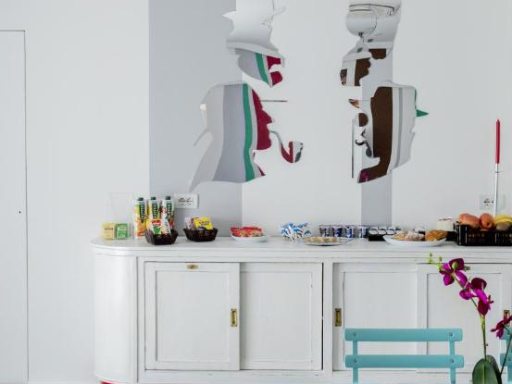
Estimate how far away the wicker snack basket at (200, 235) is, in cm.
454.3
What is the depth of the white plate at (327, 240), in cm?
445.3
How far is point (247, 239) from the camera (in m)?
4.52
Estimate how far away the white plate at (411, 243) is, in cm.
436.3
